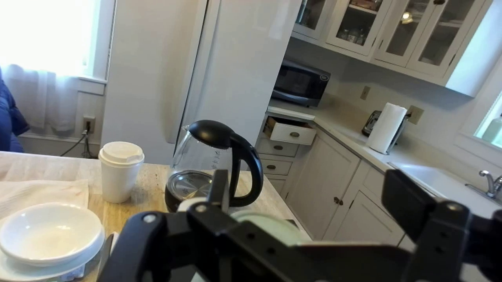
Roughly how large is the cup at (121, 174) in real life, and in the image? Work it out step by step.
Real size ≈ 13.6 cm
Edges: (121, 141), (121, 202)
Size in the image = 202 - 141 = 61 px
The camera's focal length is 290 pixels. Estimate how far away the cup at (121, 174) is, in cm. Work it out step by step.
Depth = focal length * real size / size in the image = 290 * 13.6 / 61 = 64.7 cm
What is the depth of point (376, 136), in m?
1.820
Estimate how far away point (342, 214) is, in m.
1.842
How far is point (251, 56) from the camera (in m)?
1.652
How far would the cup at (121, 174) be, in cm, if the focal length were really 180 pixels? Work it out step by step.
Depth = focal length * real size / size in the image = 180 * 13.6 / 61 = 40.1 cm
